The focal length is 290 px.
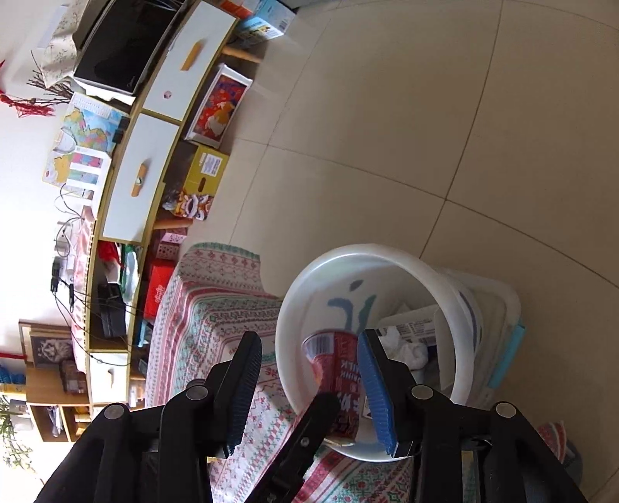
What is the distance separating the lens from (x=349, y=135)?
0.653 metres

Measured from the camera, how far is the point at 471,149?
45.5cm

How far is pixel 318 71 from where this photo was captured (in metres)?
0.762

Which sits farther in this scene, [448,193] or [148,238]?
[148,238]

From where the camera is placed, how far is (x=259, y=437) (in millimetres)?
278

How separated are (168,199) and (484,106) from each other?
1085 mm

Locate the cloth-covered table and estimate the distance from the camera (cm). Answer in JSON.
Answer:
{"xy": [217, 309], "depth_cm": 39.7}

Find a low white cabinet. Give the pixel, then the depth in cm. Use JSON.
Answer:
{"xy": [154, 127], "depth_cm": 83.9}

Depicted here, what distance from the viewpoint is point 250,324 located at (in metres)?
0.401

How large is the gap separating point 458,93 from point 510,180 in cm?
22.4

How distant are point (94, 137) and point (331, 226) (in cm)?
101.6

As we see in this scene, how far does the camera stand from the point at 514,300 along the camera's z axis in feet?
0.968

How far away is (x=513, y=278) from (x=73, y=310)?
4.916 feet

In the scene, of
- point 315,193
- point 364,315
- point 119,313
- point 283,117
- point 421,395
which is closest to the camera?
point 421,395

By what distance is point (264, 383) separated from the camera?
0.296 m

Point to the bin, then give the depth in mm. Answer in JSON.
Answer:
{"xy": [301, 293], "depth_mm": 279}

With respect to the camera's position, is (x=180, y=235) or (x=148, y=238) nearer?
(x=148, y=238)

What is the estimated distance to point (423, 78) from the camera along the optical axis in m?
0.530

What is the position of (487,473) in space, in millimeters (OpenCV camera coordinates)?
(37, 45, 40)

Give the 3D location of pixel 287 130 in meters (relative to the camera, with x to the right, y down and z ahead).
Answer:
(-0.071, -0.394, 0.810)
